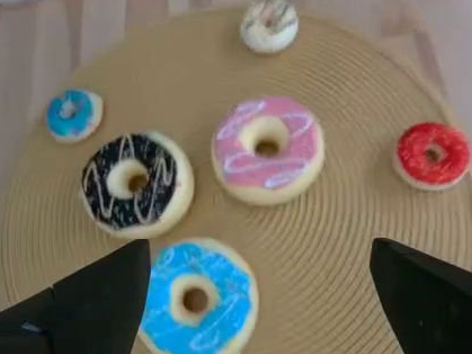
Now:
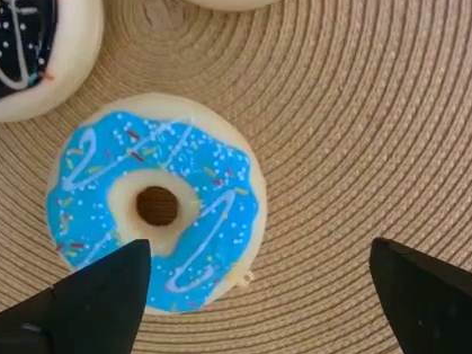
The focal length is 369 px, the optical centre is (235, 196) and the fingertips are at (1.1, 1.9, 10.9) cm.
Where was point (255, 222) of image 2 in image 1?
[248, 315]
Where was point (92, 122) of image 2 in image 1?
[175, 245]
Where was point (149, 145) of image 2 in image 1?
[200, 261]
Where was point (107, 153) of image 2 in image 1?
[178, 262]
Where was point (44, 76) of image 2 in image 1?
[157, 220]
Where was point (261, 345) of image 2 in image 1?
out of view
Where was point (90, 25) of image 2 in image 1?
[184, 202]
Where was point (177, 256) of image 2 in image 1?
[199, 328]
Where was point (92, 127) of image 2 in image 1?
[173, 248]
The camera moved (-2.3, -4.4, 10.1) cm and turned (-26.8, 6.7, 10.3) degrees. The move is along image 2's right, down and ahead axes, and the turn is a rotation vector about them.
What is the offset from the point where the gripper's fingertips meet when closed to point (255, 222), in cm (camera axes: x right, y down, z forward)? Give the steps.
Match in image 1: (248, 315)
Lens distortion: small
Without the rotation = (248, 315) rotated by (26.8, -6.7, -10.3) degrees = (209, 139)
Disparity in y = 139 - 222 = -83 px
Pixels from centre = 139 - 196 = -57 px
Depth = (focal length * move down - pixels from centre * move ahead) / disparity = (369 * (-4.4) - (-57) * 10.1) / (-83) = (-1623.6 - (-575.7)) / (-83) = -1047.9 / (-83) = 12.6 cm
Right of the camera = (x - centre x) * depth / focal length = (255 - 235) * 12.6 / 369 = 0.7 cm
Down from the camera = (y - centre y) * depth / focal length = (222 - 196) * 12.6 / 369 = 0.9 cm
Offset = (right, down, depth) - fingertips = (0.7, 0.9, 12.6) - (1.1, 1.9, 10.9) = (-0.4, -1.0, 1.7) cm
Between the fingers? no
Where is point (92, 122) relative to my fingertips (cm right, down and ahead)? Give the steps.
Match in image 1: (175, 245)
Lens distortion: small
Without the rotation = (175, 245) rotated by (26.8, -6.7, -10.3) degrees = (120, 82)
Disparity in y = 82 - 122 = -40 px
Pixels from centre = 82 - 196 = -114 px
Depth = (focal length * move down - pixels from centre * move ahead) / disparity = (369 * (-4.4) - (-114) * 10.1) / (-40) = (-1623.6 - (-1151.4)) / (-40) = -472.2 / (-40) = 11.8 cm
Right of the camera = (x - centre x) * depth / focal length = (92 - 235) * 11.8 / 369 = -4.6 cm
Down from the camera = (y - centre y) * depth / focal length = (122 - 196) * 11.8 / 369 = -2.4 cm
Offset = (right, down, depth) - fingertips = (-4.6, -2.4, 11.8) - (1.1, 1.9, 10.9) = (-5.7, -4.3, 0.9) cm
Between the fingers? no
